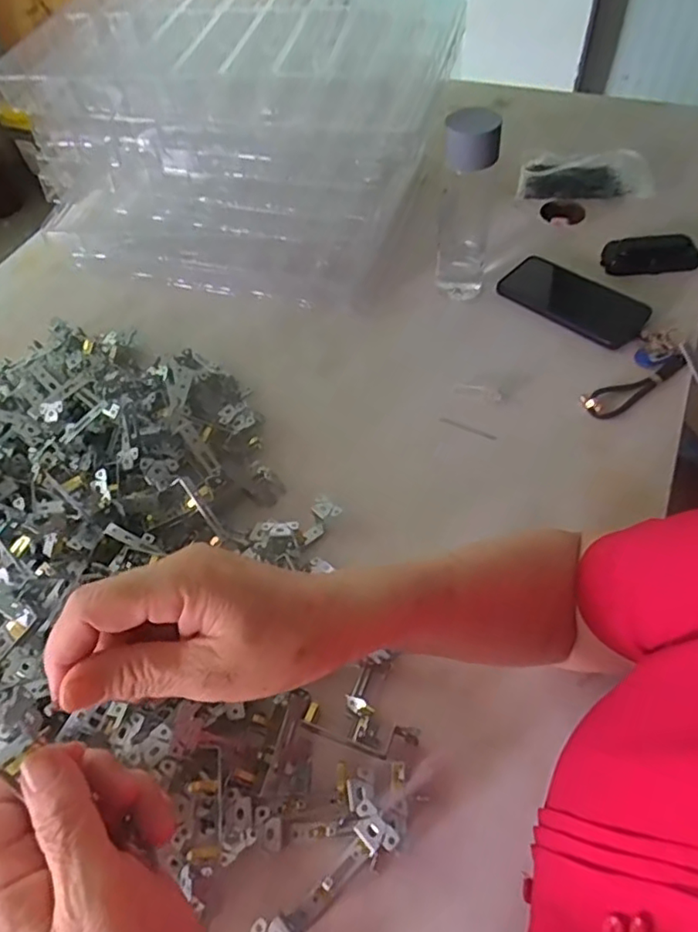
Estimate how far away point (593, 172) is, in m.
0.81
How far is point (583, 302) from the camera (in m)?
0.69
